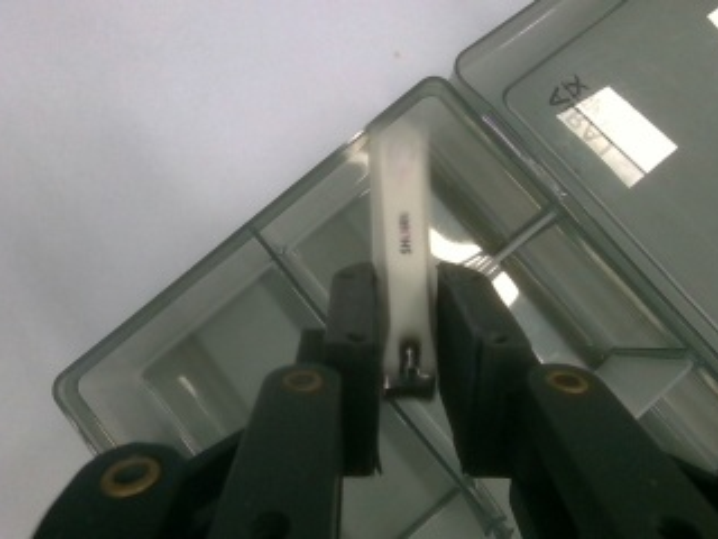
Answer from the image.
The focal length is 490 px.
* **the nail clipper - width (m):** 0.01
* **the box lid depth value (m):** 0.16
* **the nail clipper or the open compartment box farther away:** open compartment box
